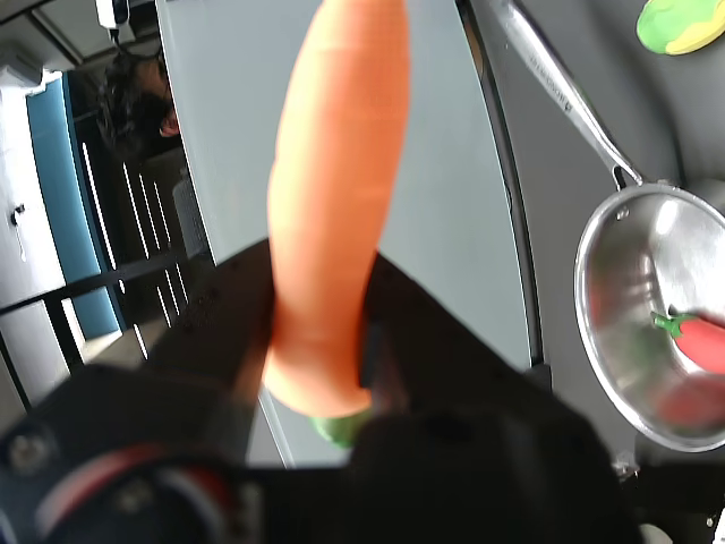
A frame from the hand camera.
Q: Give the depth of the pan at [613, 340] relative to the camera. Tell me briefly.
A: Roughly 0.39 m from the viewpoint.
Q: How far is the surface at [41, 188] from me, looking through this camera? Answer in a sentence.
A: Its depth is about 3.07 m.
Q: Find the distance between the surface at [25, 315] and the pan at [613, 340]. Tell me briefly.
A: Around 3.95 m, point to point.
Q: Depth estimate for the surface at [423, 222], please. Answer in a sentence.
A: The surface at [423, 222] sits about 0.57 m away.
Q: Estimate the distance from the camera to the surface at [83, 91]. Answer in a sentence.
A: It's roughly 2.88 m from the lens.
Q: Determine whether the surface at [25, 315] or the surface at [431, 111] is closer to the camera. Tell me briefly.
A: The surface at [431, 111].
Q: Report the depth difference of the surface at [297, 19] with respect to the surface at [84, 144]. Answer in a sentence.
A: I'd say -2.47 m.
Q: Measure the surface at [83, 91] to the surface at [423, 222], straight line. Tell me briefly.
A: About 3.33 m, straight-line.
